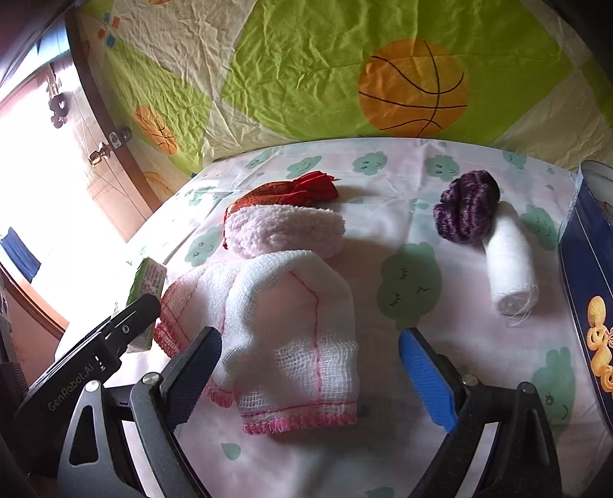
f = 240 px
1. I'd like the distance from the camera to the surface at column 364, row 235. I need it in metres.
Around 0.185 metres
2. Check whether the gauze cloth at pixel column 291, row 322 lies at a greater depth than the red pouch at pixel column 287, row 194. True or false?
False
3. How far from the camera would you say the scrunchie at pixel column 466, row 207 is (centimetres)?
Around 12.7 centimetres
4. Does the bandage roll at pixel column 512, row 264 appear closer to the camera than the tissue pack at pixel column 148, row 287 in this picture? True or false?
True
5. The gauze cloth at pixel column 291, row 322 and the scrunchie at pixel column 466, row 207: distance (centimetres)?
Around 13.1 centimetres
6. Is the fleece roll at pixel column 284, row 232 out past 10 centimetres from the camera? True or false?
True
